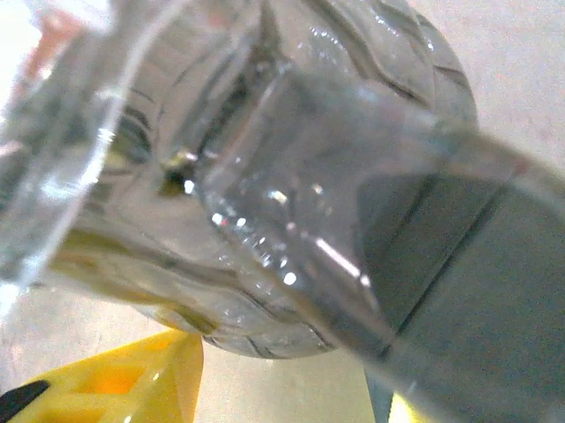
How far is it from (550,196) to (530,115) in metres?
0.022

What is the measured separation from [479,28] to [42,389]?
5.46 inches

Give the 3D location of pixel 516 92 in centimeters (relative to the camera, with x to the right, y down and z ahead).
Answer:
(6.5, -3.3, 9.4)

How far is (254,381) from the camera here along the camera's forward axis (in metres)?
0.112

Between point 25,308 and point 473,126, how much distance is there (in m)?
0.216

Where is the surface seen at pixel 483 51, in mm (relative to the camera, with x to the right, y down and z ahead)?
(60, -47, 100)

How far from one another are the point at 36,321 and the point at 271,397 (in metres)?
0.135

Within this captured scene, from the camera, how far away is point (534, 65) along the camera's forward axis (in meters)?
0.093

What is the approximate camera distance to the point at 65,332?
0.160 meters

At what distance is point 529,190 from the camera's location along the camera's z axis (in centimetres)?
8.9

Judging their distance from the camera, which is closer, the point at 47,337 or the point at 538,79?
the point at 538,79

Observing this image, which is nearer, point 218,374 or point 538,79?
point 538,79

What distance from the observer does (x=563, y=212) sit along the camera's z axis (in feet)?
0.277

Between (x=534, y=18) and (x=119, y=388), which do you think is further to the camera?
(x=534, y=18)

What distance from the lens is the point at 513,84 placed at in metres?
0.095

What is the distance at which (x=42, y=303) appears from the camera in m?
0.172

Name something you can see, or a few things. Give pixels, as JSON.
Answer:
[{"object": "clear dripper", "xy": [291, 176]}]

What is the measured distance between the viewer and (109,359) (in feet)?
0.232
